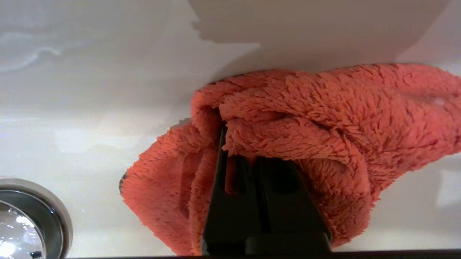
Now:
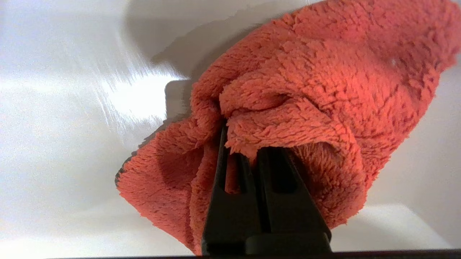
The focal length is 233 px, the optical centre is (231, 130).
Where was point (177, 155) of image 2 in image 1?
moved
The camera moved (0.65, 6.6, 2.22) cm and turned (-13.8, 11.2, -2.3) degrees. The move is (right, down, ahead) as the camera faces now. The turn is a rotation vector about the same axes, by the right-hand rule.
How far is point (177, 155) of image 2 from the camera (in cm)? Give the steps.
Same point in image 1: it moved, so can't triangulate
Estimated depth ≈ 12.5 cm
